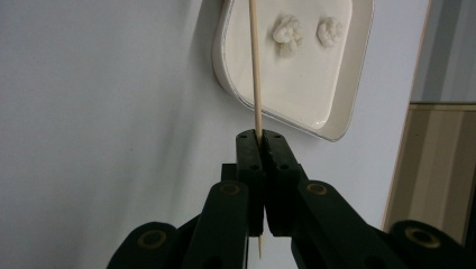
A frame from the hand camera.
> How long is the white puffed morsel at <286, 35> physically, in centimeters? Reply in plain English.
The span of the white puffed morsel at <286, 35> along its longest direction is 2.6 cm.
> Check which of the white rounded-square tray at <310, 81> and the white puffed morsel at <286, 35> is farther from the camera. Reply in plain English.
Between the white rounded-square tray at <310, 81> and the white puffed morsel at <286, 35>, the object deeper in the scene is the white rounded-square tray.
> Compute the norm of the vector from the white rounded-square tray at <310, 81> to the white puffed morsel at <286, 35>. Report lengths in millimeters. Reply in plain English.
The real-world distance between the white rounded-square tray at <310, 81> and the white puffed morsel at <286, 35> is approximately 54 mm.
